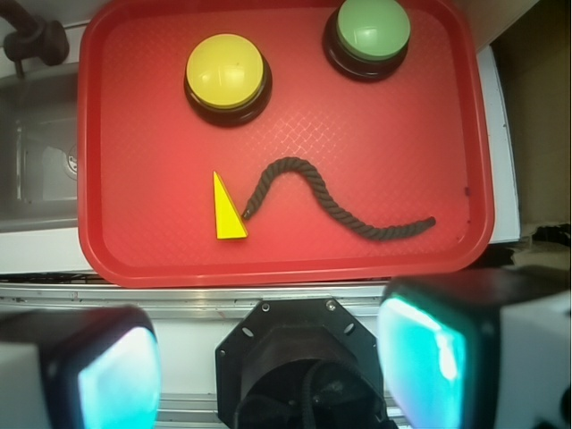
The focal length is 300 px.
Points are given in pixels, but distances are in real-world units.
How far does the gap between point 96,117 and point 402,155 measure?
318mm

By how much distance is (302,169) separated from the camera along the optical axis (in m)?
0.29

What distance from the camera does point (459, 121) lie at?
0.30 metres

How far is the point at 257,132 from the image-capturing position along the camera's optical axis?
0.30 m

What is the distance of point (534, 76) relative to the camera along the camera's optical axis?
0.28m

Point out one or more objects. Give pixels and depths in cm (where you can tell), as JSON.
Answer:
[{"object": "yellow wedge", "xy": [227, 210], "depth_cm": 26.9}, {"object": "green button", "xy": [368, 35], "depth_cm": 27.1}, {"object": "yellow button", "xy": [227, 74], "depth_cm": 26.5}, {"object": "red tray", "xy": [161, 259], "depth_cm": 29.8}, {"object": "dark green rope", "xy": [331, 199]}]

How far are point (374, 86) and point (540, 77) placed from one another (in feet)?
0.58

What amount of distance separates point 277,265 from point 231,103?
16.0cm

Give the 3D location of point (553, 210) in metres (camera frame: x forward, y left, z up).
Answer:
(0.273, -0.287, 0.008)

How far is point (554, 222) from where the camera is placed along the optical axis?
27.3 centimetres

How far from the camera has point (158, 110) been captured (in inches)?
11.84

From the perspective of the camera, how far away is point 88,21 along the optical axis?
0.30m

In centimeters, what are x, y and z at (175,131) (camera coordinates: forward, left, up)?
(30.0, 9.9, 8.9)

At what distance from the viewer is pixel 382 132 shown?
298 mm

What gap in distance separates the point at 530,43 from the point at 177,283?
44.6cm
